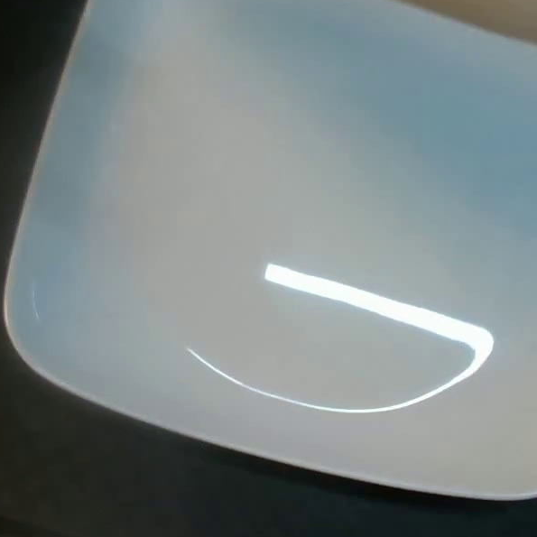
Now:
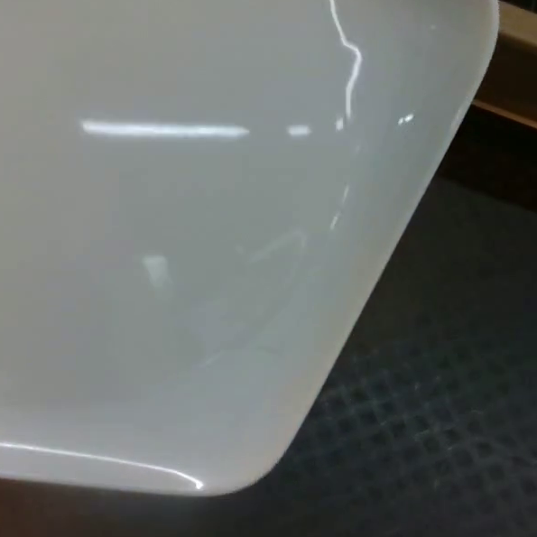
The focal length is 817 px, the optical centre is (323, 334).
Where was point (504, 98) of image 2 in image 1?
out of view
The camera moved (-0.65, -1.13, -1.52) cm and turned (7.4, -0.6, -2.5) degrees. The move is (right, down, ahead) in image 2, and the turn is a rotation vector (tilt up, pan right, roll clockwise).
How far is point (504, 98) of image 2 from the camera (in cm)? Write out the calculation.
Match in image 1: out of view, so can't triangulate
Depth by eye ~ 38.7 cm
